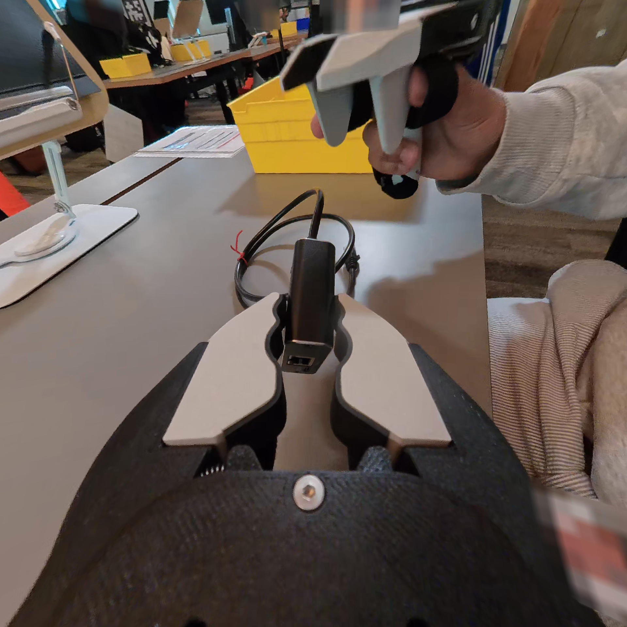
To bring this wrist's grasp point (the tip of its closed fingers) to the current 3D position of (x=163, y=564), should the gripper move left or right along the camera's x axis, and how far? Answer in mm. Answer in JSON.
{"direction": "left", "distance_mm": 22}

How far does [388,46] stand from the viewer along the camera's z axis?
126 millimetres

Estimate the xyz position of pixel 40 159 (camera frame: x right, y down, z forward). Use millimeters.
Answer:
(-3257, -1844, 3144)

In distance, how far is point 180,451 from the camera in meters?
0.06

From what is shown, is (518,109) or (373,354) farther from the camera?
(518,109)

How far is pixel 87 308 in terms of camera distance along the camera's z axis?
0.28m

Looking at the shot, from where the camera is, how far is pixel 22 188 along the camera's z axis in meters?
2.84

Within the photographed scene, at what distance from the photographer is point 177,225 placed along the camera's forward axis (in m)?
0.38

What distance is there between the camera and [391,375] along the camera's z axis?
0.08m

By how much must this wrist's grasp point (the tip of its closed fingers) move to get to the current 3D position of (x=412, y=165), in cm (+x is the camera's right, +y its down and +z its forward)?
(8.0, -10.9, 6.5)

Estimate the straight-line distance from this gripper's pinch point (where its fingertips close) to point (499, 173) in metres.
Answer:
0.21

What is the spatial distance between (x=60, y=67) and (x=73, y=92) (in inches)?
1.06

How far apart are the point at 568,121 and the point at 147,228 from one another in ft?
1.56

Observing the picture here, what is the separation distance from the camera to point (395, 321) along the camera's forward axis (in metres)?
0.22

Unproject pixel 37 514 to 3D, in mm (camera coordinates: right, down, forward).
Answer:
(-168, 122, 160)

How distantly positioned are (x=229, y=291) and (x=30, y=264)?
298mm

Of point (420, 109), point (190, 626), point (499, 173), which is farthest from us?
point (499, 173)

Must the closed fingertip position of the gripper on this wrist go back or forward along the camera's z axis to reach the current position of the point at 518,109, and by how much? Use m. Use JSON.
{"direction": "forward", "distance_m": 0.060}

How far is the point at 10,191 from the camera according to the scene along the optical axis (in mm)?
2100

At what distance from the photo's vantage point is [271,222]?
1.033 ft

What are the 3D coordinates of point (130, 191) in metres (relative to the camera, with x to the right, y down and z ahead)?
(-0.338, -0.225, 0.485)

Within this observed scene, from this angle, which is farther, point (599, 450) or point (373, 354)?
point (599, 450)

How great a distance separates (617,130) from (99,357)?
0.46 m

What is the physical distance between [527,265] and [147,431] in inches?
63.32

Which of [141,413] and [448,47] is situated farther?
[448,47]

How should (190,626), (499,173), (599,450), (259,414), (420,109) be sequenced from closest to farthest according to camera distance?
(190,626) → (259,414) → (420,109) → (599,450) → (499,173)

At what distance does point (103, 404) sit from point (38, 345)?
118 mm
